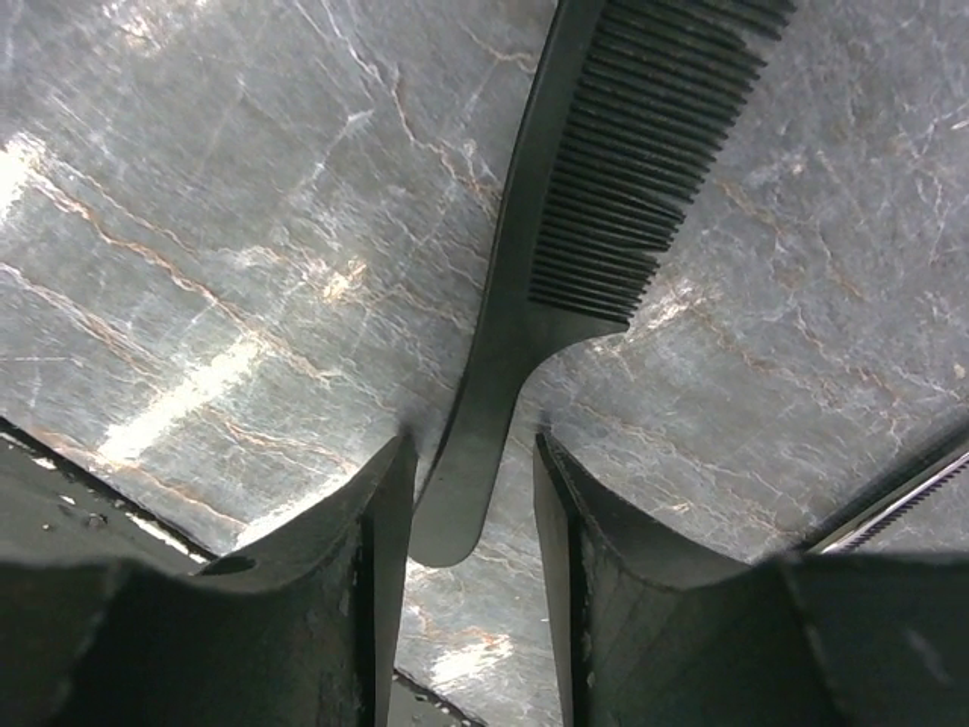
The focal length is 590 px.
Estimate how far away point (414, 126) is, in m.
0.10
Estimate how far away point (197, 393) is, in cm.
14.1
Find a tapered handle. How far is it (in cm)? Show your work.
Pixel: (456, 499)
Edges: (438, 451), (497, 469)
Apparent span = sqrt((497 - 438)**2 + (469 - 451)**2) = 62 px
Physical span ~ 1.6 cm
Distance = focal length * physical span / apparent span = 590 * 1.6 / 62 = 15.2 cm
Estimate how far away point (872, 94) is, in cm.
10.1
